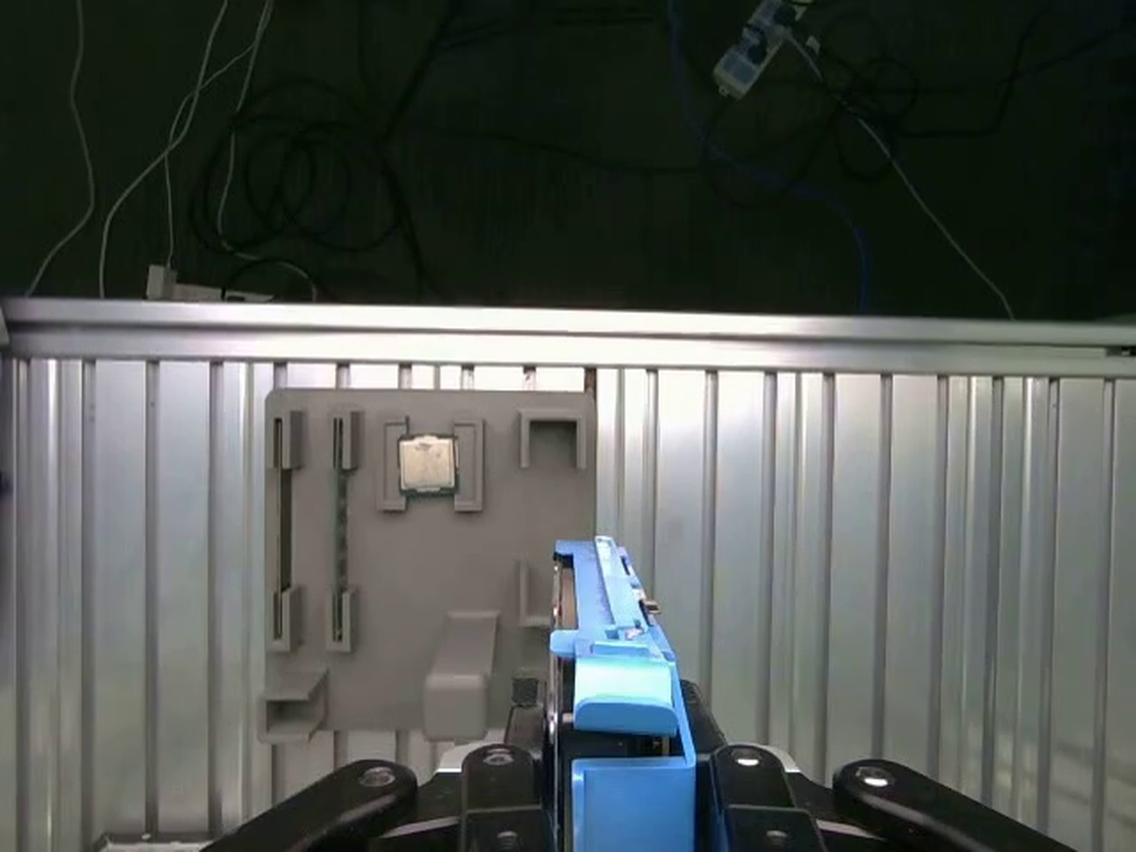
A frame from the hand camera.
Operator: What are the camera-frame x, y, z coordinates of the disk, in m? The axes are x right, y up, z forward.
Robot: (0.010, -0.041, 0.153)
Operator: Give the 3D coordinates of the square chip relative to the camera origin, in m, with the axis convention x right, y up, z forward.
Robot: (-0.088, -0.018, 0.434)
